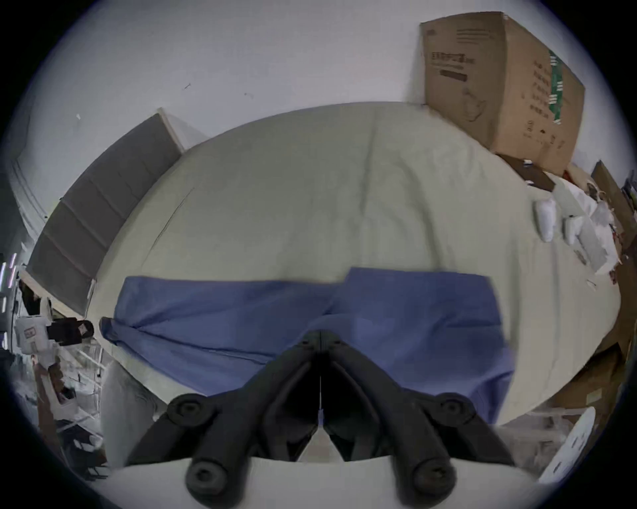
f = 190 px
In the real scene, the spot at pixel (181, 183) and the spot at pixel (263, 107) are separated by 24.5 inches, point to point.
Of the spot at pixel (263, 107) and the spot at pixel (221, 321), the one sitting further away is the spot at pixel (263, 107).
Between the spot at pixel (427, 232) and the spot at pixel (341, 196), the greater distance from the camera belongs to the spot at pixel (341, 196).
